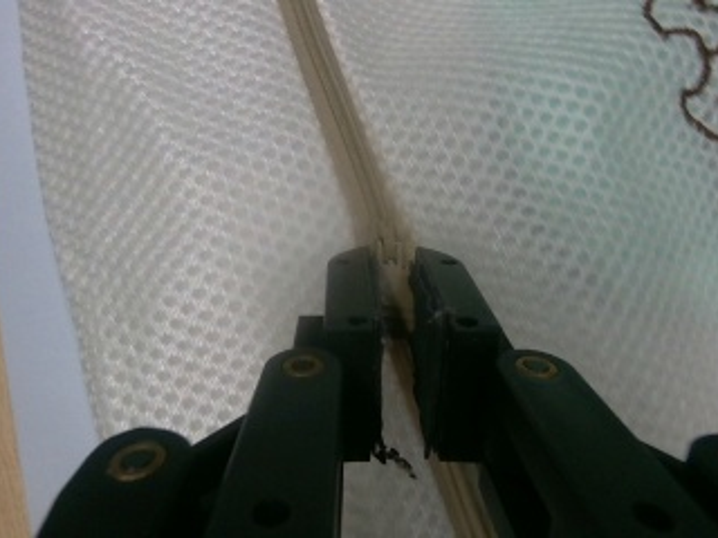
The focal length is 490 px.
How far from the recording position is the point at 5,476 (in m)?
0.127

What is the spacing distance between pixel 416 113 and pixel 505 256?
39 millimetres

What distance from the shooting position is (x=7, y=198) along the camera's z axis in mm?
138

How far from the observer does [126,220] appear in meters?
0.107

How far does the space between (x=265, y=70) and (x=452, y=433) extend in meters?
0.093

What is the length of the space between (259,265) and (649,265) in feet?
0.319

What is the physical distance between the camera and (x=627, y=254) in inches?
4.71

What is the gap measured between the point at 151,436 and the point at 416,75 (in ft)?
0.328

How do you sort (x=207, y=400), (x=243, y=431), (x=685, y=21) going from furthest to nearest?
1. (x=685, y=21)
2. (x=207, y=400)
3. (x=243, y=431)

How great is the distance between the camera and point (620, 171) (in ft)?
0.414

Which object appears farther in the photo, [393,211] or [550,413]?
[393,211]

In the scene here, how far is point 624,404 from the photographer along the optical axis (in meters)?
0.104

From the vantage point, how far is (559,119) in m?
0.126

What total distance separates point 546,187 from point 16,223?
0.146m

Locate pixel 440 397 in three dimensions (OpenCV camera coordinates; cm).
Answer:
(1.3, 2.0, 7.6)

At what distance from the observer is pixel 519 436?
0.063 metres

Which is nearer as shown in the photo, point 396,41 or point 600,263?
point 600,263

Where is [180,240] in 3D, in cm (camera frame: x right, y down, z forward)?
(-3.8, -0.6, 10.2)

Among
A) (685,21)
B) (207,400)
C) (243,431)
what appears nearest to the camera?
(243,431)

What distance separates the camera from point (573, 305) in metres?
0.102

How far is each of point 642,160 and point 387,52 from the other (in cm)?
7.1

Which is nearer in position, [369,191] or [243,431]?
[243,431]

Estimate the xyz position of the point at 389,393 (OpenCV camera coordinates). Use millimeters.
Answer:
(6, 25, 96)
